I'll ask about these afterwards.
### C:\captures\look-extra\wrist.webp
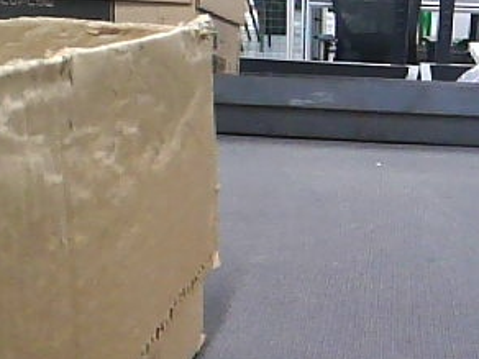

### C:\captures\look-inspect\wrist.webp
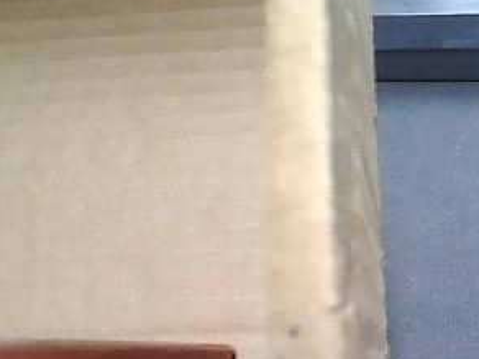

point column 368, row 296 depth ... 10.3 cm
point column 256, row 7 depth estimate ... 30.9 cm
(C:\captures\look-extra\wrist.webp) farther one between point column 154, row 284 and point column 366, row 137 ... point column 366, row 137
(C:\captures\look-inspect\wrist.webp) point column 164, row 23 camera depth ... 31.4 cm
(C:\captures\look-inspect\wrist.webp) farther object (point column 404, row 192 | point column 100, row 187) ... point column 404, row 192
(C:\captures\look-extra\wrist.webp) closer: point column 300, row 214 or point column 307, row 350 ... point column 307, row 350
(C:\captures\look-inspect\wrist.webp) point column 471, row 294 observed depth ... 61.1 cm
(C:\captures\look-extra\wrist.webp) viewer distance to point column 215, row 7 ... 96.5 cm
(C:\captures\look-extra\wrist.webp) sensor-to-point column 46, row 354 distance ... 26.6 cm
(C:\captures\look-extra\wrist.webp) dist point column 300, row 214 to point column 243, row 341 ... 26.5 cm
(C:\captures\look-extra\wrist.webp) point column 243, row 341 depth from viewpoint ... 51.0 cm
